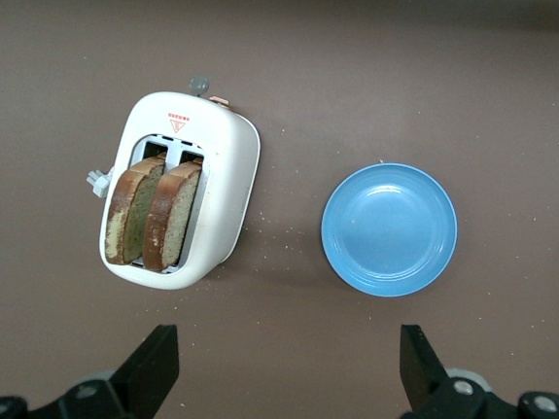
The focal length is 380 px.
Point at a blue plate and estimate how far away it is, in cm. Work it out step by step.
Pixel: (390, 226)
Edges: (322, 229), (456, 229)
Size in pixels = 456 - 322 = 134 px
Physical size ≈ 19.7 cm
Distance = focal length * physical size / size in pixels = 380 * 19.7 / 134 = 55.9 cm
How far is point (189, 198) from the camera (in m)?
0.398
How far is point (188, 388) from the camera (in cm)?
59.5
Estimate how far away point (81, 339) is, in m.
0.592
